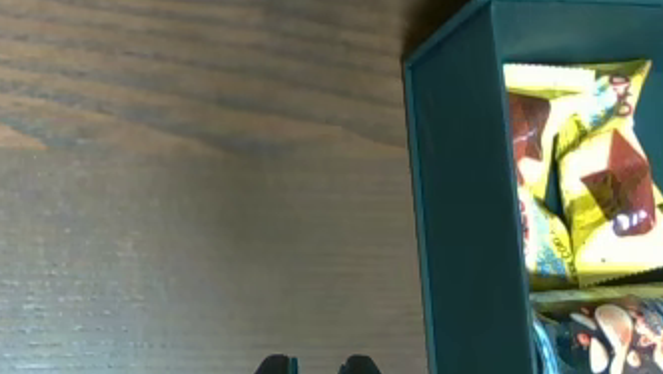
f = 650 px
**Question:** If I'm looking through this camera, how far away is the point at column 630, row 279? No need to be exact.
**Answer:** It's about 12 inches away.

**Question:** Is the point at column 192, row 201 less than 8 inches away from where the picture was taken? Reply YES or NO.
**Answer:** NO

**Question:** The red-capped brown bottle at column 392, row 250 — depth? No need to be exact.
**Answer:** I can't find the red-capped brown bottle in this picture.

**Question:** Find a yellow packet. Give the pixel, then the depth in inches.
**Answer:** column 590, row 169, 11 inches

